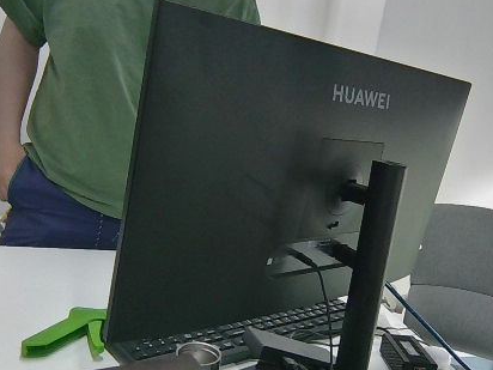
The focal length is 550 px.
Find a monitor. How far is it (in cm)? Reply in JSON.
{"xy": [260, 116], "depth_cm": 54.1}
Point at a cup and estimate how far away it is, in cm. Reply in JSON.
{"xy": [204, 352], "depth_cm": 71.0}
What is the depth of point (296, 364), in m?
0.710
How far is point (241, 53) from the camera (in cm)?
50.3
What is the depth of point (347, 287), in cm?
75.3
